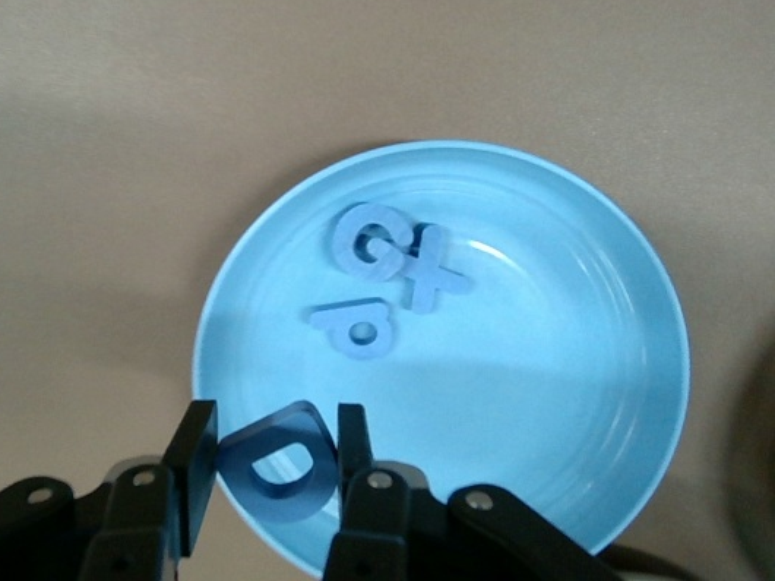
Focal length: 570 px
the blue plate at (x=571, y=363) forward distance from tips along the gripper's pointing direction (millimeters): 82
required lateral move for the blue plate at (x=571, y=363): right
